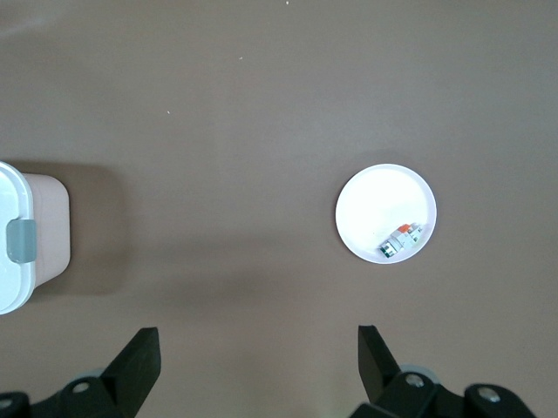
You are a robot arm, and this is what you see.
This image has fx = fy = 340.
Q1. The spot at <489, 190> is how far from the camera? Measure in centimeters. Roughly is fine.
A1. Somewhere near 63 cm.

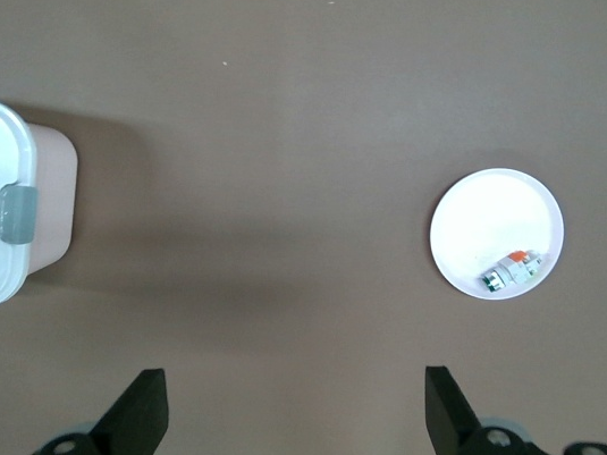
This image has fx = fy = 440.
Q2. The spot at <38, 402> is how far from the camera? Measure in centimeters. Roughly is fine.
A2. Somewhere near 70 cm.

